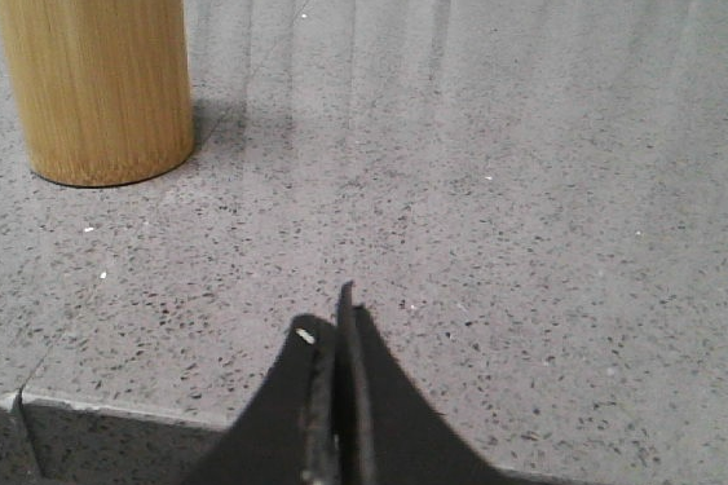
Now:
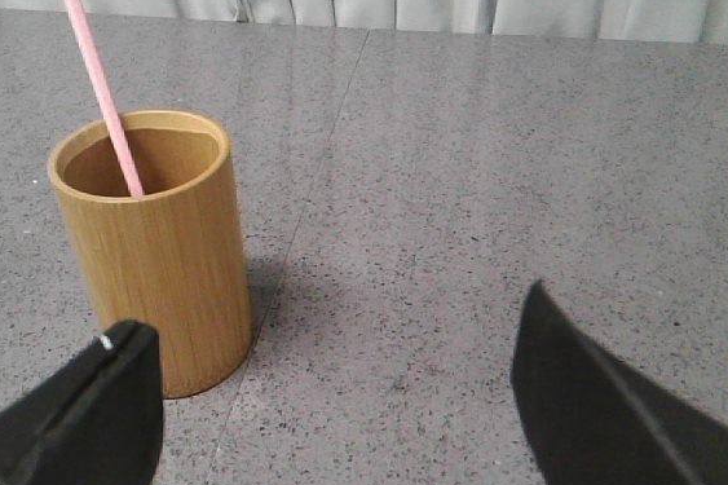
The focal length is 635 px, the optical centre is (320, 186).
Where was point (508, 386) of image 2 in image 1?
[474, 184]
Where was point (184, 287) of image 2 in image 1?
[113, 23]
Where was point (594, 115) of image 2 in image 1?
[555, 24]
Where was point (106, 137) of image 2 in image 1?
out of view
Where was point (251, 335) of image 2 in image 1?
[192, 143]
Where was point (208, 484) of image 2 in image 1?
[131, 247]
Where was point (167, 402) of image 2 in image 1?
[89, 190]
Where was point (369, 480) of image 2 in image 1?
[319, 245]
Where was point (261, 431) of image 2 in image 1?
[198, 211]
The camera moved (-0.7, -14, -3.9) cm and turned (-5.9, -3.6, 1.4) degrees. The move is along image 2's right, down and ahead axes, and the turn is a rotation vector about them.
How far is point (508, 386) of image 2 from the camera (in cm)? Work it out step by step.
In image 1: (474, 184)
Lens distortion: small
With the camera's turn undone = (474, 184) rotated by (5.9, 3.6, -1.4) degrees = (517, 113)
Shift in y = 113 - 386 = -273 px
Pixels from centre = 113 - 186 = -73 px
Depth = (focal length * move down - pixels from centre * move ahead) / shift = (635 * (-14) - (-73) * (-3.9)) / (-273) = (-8890 - 284.7) / (-273) = -9174.7 / (-273) = 33.6 cm
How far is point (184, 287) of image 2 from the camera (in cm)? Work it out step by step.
In image 1: (113, 23)
Lens distortion: small
With the camera's turn undone = (113, 23) rotated by (5.9, 3.6, -1.4) degrees = (146, -40)
Shift in y = -40 - 287 = -327 px
Pixels from centre = -40 - 186 = -226 px
Depth = (focal length * move down - pixels from centre * move ahead) / shift = (635 * (-14) - (-226) * (-3.9)) / (-327) = (-8890 - 881.4) / (-327) = -9771.4 / (-327) = 29.9 cm
